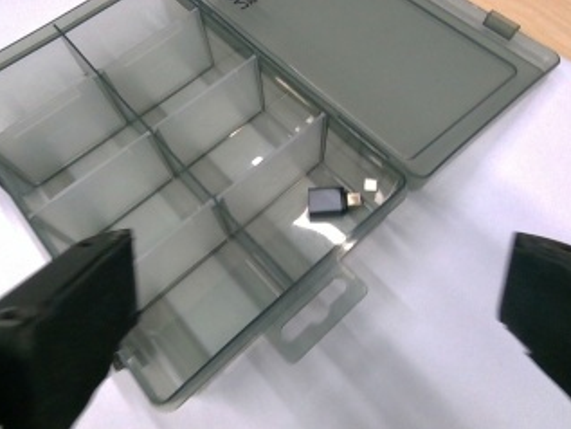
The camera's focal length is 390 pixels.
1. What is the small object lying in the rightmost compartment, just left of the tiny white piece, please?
A small black adapter with a metal plug
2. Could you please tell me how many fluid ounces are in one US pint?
16 US fluid ounces
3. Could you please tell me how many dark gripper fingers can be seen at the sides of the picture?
Two dark gripper fingers can be seen, one on each side.
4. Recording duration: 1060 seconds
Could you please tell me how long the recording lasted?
The recording lasted 1060 seconds.
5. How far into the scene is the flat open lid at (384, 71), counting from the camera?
~23.3 centimetres
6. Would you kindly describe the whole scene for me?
A see-through grey plastic organizer box sits open on a white surface, with its lid folded back. Most of its compartments are empty, but one holds a small black item with a metal connector and a tiny white piece. Dark, blurry gripper fingers show at the left and right edges.
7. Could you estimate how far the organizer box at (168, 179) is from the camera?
~20.9 centimetres
